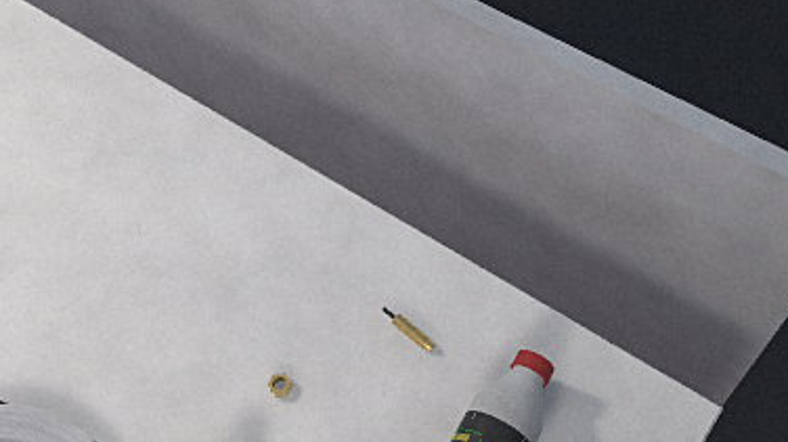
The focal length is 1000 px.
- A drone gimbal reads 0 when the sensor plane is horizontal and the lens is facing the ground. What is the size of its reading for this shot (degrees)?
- Approximately 30 degrees
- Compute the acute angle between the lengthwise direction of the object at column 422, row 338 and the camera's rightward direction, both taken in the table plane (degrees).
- Approximately 43 degrees
